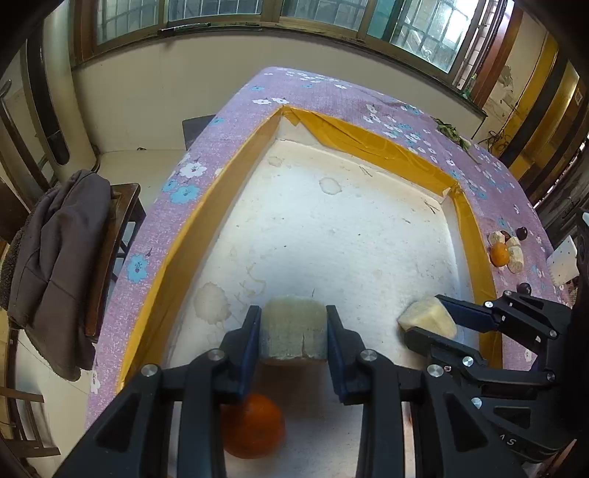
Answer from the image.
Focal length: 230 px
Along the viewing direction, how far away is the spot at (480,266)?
156 mm.
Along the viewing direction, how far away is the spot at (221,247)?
146 mm.
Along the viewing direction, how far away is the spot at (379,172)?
234 mm.
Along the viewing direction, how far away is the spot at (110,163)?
1172 mm.
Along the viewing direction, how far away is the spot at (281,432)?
79 mm.
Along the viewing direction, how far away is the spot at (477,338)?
134 mm.
